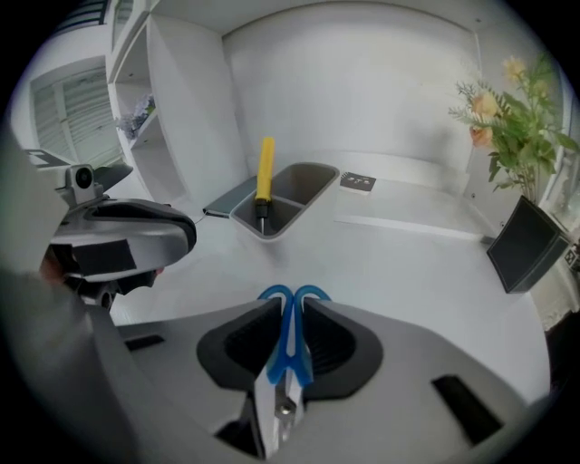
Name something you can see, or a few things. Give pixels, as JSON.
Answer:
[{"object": "scissors", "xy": [288, 343]}]

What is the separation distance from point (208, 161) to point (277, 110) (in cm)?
23.4

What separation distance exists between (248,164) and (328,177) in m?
0.353

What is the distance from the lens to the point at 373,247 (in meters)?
0.172

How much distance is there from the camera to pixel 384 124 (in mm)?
248

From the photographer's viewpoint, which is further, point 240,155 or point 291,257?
point 240,155

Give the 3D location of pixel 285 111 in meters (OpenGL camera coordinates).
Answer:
(-0.019, 0.327, -0.301)

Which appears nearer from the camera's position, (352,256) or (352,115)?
(352,256)

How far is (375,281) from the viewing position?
13.8cm

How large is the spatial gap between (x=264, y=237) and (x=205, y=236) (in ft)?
0.623

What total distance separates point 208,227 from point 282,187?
17.8 cm

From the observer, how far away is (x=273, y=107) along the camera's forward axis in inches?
11.81

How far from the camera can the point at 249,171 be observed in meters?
0.432

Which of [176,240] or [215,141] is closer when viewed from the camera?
[176,240]

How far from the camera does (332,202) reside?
16.1 centimetres

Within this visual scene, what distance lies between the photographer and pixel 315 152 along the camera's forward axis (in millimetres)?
343

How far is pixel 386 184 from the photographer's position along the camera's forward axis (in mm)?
284

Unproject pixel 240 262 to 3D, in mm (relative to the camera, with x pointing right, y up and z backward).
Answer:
(-74, -43, -183)
